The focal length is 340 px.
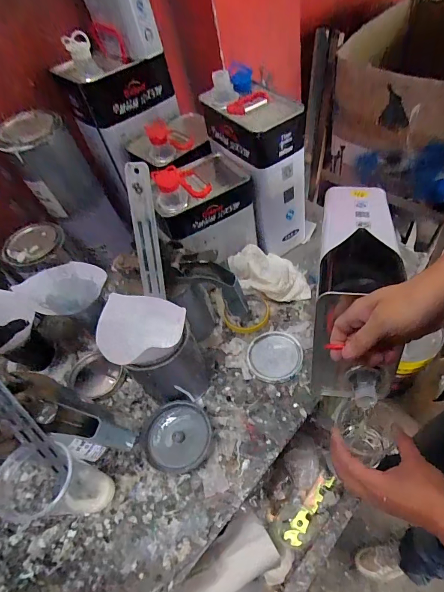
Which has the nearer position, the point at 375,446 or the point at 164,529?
the point at 375,446

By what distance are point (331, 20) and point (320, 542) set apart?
140.1 cm

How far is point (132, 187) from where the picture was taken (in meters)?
0.495

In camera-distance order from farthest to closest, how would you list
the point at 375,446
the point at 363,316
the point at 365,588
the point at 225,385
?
1. the point at 365,588
2. the point at 225,385
3. the point at 375,446
4. the point at 363,316

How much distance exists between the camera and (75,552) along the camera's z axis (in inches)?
17.52

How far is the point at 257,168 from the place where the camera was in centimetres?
60.1

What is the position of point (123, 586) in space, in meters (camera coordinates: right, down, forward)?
(-0.124, 0.379, 0.415)

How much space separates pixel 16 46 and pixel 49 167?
16.8 centimetres

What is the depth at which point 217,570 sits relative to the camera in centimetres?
50.3

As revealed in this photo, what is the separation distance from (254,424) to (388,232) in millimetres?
345

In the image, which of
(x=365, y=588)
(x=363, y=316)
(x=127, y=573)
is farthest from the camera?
(x=365, y=588)

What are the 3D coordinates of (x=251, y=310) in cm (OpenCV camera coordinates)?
(6.5, 3.5, 65.6)

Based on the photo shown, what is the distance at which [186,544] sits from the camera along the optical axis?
0.426 m

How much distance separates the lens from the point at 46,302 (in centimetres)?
64.1

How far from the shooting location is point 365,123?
0.893 metres

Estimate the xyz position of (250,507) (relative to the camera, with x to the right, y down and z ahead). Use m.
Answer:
(0.047, 0.342, 0.497)

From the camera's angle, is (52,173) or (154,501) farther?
(52,173)

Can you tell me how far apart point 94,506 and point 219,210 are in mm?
479

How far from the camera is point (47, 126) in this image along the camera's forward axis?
2.134 feet

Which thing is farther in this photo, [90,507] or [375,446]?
[90,507]

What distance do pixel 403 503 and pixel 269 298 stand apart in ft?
1.387

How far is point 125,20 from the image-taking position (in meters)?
0.658

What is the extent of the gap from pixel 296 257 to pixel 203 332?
0.879ft
